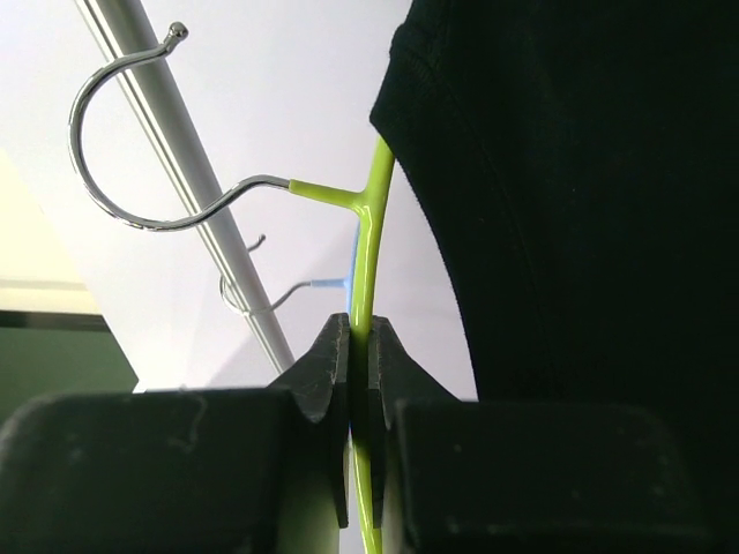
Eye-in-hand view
Operator: i need the depth for the spot at pixel (614, 83)
Robot: ~14.7 cm
Operator: Estimate, in the real 3D scene, the distance from the spot at pixel (549, 379) to the spot at pixel (614, 83).
Robot: ~10.0 cm
Operator: Find the depth of the spot at pixel (651, 376).
Robot: ~16.3 cm
Operator: In this picture, how far from the camera is the spot at pixel (628, 118)?
Robot: ~15.0 cm
Operator: Which is farther away in this picture, the spot at pixel (51, 380) or the spot at pixel (536, 365)?
Robot: the spot at pixel (51, 380)
Operator: Estimate the distance from the camera to the spot at pixel (549, 379).
Robot: ~15.0 cm
Operator: please estimate depth for the spot at pixel (644, 240)
Robot: ~15.7 cm
